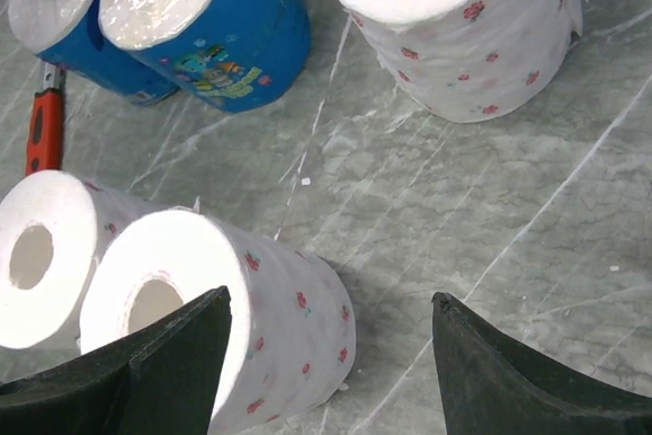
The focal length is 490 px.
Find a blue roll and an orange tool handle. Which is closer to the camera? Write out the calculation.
Blue roll: at (213, 27), depth: about 29.6 cm
Orange tool handle: at (44, 143), depth: about 47.2 cm
Comparison: 29.6 < 47.2
Closer to the camera: blue roll
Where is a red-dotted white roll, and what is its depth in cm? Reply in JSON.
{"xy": [465, 30], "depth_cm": 21.4}
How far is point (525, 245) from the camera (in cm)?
27.8
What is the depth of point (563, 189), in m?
0.275
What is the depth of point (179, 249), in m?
0.235
